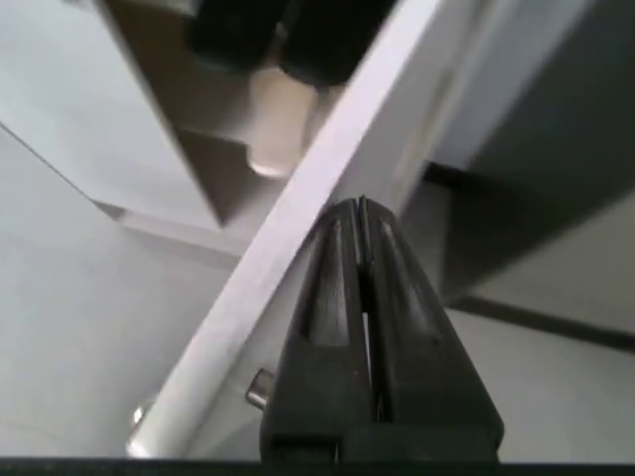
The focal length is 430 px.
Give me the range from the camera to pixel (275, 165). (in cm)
62.4 cm

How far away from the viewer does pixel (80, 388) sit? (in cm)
90.2 cm

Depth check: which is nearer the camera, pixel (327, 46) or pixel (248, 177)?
Pixel (327, 46)

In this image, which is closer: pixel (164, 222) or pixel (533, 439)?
Pixel (533, 439)

